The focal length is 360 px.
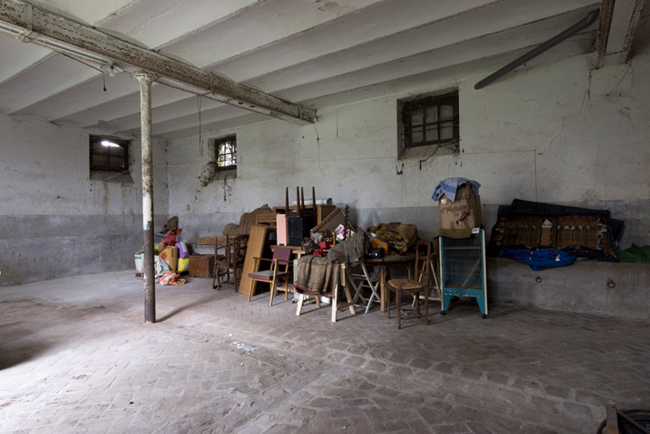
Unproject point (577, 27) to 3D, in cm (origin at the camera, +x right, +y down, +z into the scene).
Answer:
(310, -231, 435)

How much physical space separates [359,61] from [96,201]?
783 cm

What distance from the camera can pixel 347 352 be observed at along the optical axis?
3.83 metres

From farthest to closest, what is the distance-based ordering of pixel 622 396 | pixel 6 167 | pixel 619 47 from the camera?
1. pixel 6 167
2. pixel 619 47
3. pixel 622 396

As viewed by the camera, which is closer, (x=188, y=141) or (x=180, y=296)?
(x=180, y=296)

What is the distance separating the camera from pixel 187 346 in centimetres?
409

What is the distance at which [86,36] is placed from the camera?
4.37m

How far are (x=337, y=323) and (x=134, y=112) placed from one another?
656cm

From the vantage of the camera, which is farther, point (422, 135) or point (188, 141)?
point (188, 141)

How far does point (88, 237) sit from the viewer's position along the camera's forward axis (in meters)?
9.16

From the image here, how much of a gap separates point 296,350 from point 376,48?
14.1ft

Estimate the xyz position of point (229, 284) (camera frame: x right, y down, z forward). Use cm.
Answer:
(-201, 142, 750)

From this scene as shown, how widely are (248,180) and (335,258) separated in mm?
4988

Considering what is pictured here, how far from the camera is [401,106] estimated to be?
278 inches

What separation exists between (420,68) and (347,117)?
2.07 metres

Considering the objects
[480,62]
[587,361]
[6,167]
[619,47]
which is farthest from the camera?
[6,167]

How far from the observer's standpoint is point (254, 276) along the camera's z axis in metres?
5.90

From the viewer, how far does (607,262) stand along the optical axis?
15.9ft

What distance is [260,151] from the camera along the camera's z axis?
9.03 m

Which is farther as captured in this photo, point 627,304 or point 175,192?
point 175,192

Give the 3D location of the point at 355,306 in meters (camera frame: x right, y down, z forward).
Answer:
(0.49, 1.42, 5.68)

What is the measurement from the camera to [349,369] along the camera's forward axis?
3.46 metres

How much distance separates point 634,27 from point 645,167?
1.97m
